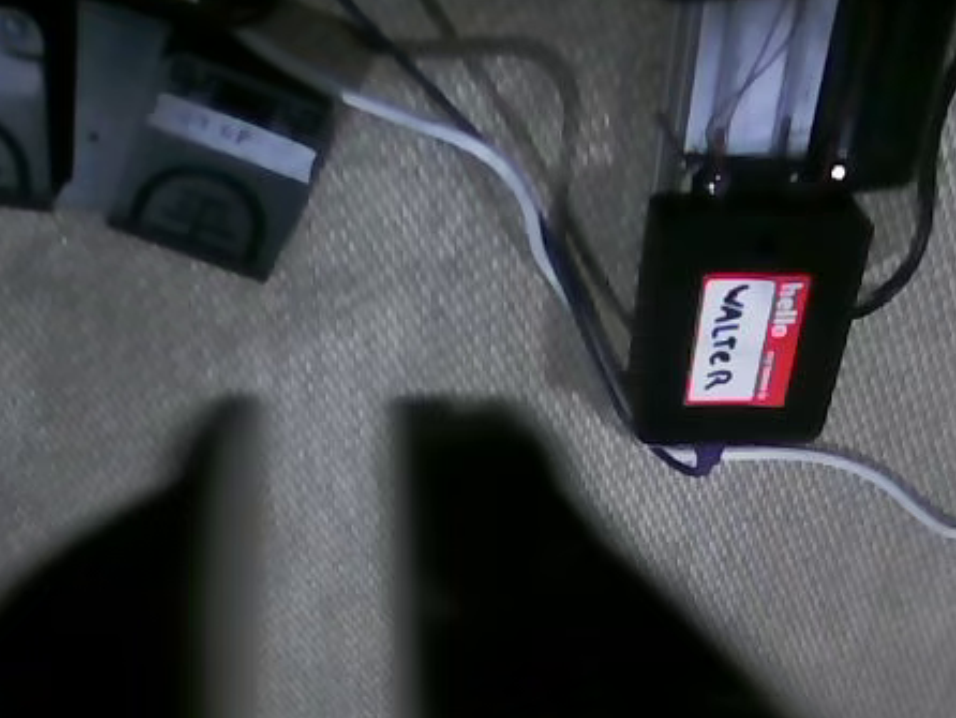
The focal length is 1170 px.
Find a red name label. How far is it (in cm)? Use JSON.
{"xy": [753, 337], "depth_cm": 55.7}
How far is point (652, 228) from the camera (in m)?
0.535
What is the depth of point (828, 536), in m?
0.751
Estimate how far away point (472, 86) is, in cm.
56.3
